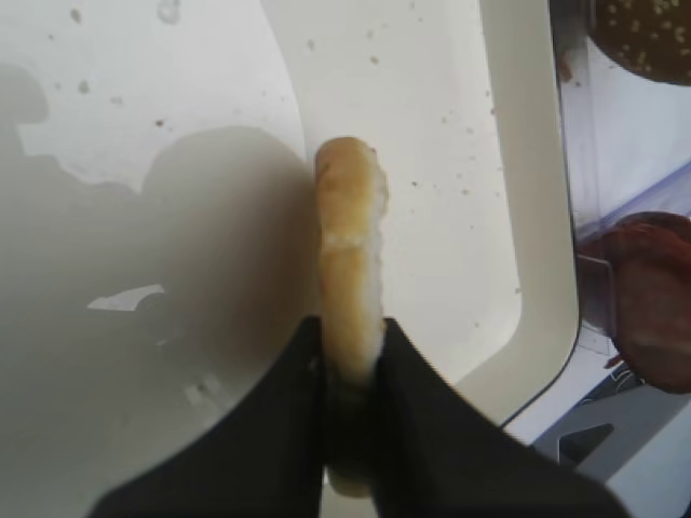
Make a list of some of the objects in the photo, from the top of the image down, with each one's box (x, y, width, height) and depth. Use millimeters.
1. seeded brown bun: [591, 0, 100, 85]; 182 mm
2. white tray: [0, 0, 578, 517]; 149 mm
3. clear plastic container: [551, 0, 140, 337]; 271 mm
4. reddish brown meat: [579, 213, 112, 180]; 223 mm

